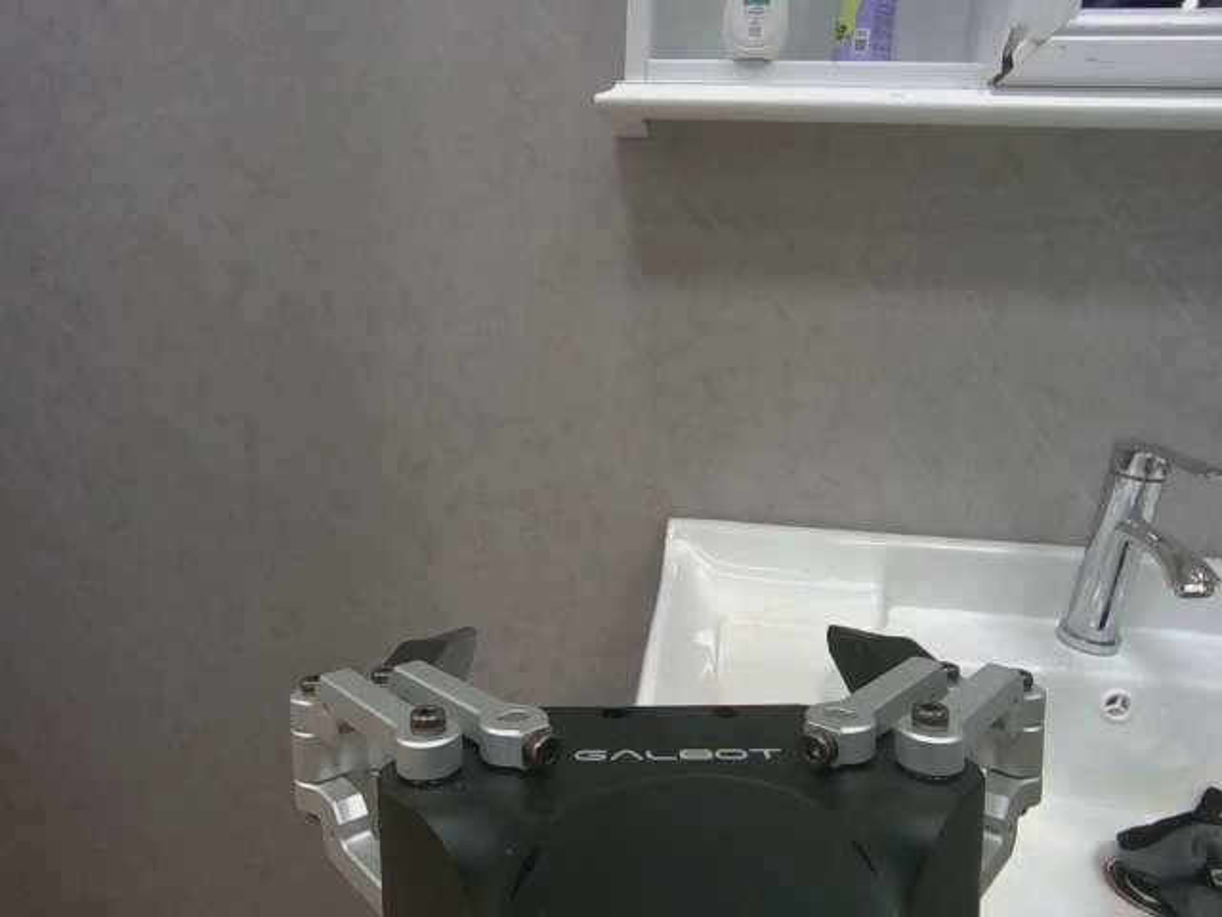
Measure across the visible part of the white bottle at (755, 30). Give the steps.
Real span ~ 4.6 cm
Endpoints: (724, 30), (785, 30)
Span in pixels = 785 - 724 = 61 px
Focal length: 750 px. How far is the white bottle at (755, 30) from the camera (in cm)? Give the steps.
Distance from the camera = focal length * real span / span in pixels = 750 * 4.6 / 61 = 56.6 cm
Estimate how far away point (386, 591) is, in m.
0.839
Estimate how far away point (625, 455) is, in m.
0.762
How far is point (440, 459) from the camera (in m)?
0.788
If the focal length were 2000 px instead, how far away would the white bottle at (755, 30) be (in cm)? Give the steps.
Distance from the camera = focal length * real span / span in pixels = 2000 * 4.6 / 61 = 150.8 cm
